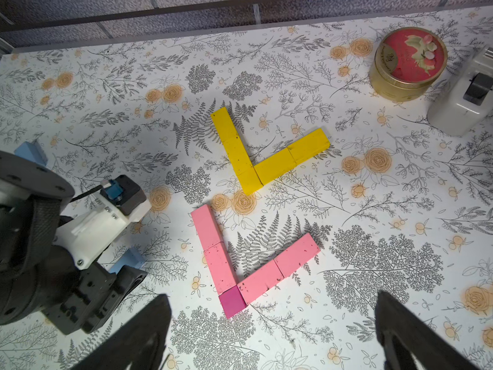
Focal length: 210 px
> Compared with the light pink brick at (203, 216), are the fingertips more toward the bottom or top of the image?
Bottom.
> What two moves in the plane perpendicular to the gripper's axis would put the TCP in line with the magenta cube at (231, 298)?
Left 5.5 centimeters; down 16.7 centimeters.
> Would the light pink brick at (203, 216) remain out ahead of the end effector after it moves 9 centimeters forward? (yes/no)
Yes.
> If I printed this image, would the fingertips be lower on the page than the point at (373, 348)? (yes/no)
No.
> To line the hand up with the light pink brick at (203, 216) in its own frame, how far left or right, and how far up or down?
Left 10.6 centimeters; down 9.4 centimeters.
